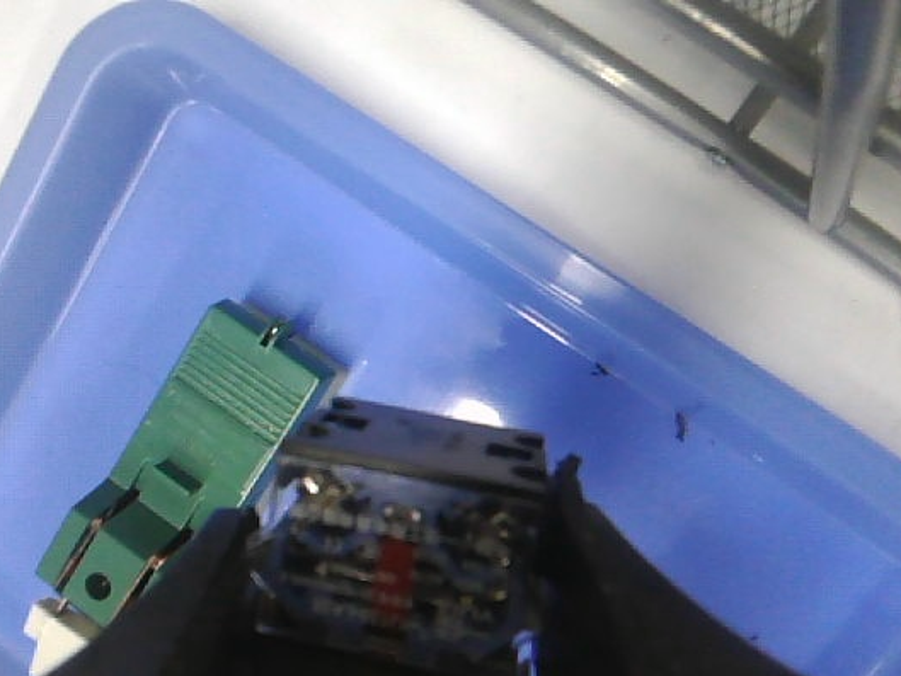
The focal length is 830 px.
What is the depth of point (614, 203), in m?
0.253
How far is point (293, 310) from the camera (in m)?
0.277
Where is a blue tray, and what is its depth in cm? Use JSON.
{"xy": [184, 177], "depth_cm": 28.0}
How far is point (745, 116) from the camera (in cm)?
22.3
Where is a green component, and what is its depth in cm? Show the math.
Location: (246, 382)
Endpoints: (85, 613), (287, 326)
Size in pixels = √((287 − 85)² + (613 − 326)²) = 351 px
True size ≈ 10.7 cm
Depth = focal length × true size ÷ size in pixels = 830 × 10.7 ÷ 351 = 25.3 cm
